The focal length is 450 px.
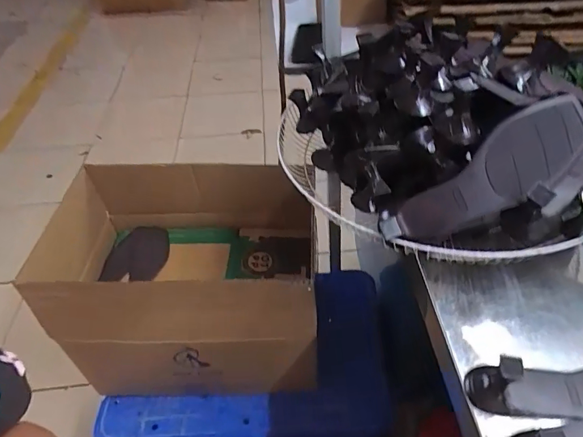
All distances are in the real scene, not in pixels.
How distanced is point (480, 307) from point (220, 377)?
1.826 ft

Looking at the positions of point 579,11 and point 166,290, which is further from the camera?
point 579,11

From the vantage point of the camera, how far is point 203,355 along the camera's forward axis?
790 millimetres

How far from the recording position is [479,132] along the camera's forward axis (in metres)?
0.430

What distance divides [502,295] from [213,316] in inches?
16.79

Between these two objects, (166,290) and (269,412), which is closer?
(166,290)

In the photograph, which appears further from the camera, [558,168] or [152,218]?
[152,218]

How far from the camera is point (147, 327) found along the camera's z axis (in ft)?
2.410

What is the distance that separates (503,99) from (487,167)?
0.224 feet

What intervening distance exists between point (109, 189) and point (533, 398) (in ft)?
2.744

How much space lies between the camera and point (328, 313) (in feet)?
3.762

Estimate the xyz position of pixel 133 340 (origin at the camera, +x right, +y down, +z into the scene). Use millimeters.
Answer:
(-259, 202, 761)

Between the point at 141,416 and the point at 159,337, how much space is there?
0.825ft

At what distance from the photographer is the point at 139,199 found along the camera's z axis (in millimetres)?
944

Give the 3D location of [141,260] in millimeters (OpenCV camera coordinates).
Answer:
(-322, 90, 991)

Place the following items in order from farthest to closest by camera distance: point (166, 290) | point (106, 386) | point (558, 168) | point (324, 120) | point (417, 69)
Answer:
1. point (106, 386)
2. point (166, 290)
3. point (324, 120)
4. point (417, 69)
5. point (558, 168)

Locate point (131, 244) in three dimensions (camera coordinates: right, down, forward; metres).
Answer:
(-0.342, 0.057, 0.992)

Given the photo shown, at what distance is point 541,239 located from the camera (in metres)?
0.410

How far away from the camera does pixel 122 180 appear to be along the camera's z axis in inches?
36.22

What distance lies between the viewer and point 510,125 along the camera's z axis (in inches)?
16.30

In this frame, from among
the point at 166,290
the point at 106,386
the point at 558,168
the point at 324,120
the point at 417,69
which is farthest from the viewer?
the point at 106,386

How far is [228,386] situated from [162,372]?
12.6 cm

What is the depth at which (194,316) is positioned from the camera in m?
0.702
